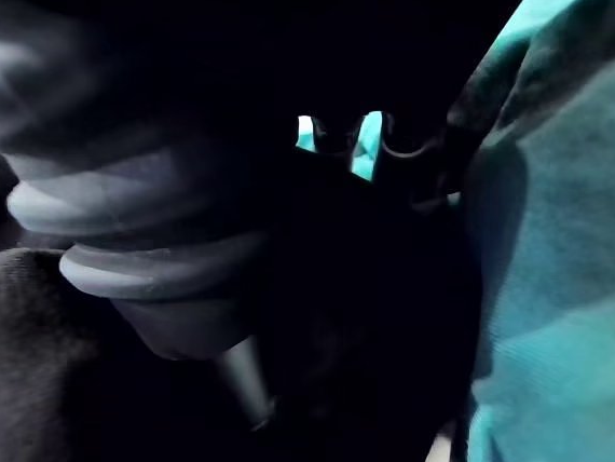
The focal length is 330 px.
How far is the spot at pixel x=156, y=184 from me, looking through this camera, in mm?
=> 48 millimetres
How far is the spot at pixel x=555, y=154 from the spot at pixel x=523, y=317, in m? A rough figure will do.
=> 0.03 metres
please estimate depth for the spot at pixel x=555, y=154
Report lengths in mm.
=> 62 millimetres
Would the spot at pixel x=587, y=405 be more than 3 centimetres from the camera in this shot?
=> Yep
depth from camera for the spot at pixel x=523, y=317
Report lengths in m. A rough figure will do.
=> 0.06 metres
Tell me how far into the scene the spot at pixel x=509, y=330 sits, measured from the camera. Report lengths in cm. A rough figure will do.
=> 6 centimetres
